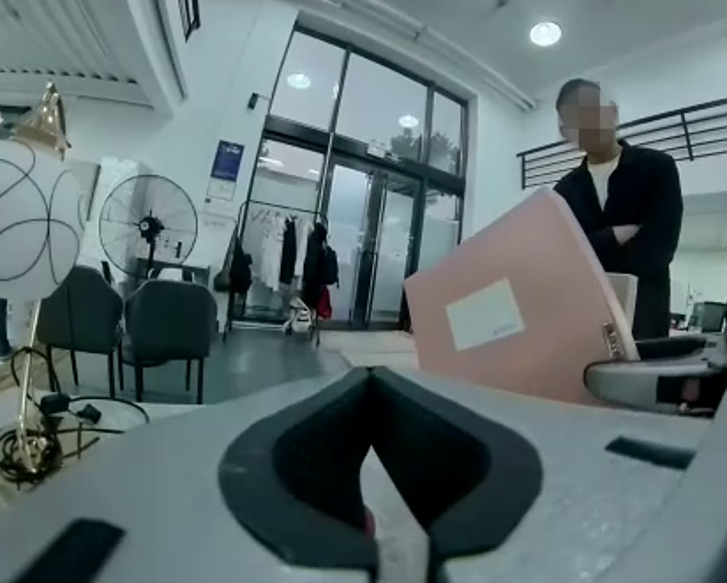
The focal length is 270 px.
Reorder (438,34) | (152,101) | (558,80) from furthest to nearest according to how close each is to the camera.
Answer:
(558,80)
(438,34)
(152,101)

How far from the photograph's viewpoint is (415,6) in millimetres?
2810

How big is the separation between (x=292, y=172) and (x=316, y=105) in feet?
3.497

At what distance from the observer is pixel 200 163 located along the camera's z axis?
2.407 meters

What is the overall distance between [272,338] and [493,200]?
4230 millimetres

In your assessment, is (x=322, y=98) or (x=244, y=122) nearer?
(x=244, y=122)

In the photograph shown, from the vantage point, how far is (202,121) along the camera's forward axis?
2309 mm

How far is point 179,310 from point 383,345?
263.0 cm

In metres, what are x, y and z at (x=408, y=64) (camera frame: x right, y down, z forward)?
(0.769, -3.732, 3.410)

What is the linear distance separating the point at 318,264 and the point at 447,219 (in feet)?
8.485

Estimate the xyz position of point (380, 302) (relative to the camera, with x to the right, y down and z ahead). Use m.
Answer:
(0.249, 0.175, 4.017)

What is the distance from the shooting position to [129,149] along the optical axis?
2022 millimetres

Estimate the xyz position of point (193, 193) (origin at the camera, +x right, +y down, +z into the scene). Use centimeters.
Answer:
(-183.4, -98.0, 243.5)

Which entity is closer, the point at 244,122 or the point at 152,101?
the point at 152,101

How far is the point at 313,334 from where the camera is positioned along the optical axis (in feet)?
10.792

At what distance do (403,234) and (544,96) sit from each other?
4350 millimetres

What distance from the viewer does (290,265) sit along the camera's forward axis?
275.8 centimetres

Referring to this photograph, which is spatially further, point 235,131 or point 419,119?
point 419,119

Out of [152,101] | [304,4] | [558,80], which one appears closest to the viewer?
[152,101]

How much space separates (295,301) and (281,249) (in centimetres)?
61.5

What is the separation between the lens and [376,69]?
3367 mm

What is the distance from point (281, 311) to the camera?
3420 mm

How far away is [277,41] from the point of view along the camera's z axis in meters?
2.438
